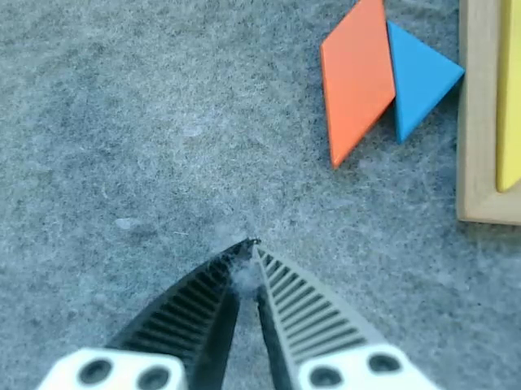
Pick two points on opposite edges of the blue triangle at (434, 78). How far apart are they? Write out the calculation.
Physical size ≈ 2.3 cm
Edge pixels: (395, 82), (462, 76)
Apparent size = √((462 - 395)² + (82 - 76)²) = 67 px
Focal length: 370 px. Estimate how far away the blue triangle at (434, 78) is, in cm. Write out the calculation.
Depth = focal length · physical size / apparent size = 370 · 2.3 / 67 = 12.7 cm
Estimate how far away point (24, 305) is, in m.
0.153
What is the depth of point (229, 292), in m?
0.109
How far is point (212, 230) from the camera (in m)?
0.145
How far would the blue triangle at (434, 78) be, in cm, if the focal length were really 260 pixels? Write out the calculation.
Depth = focal length · physical size / apparent size = 260 · 2.3 / 67 = 8.9 cm
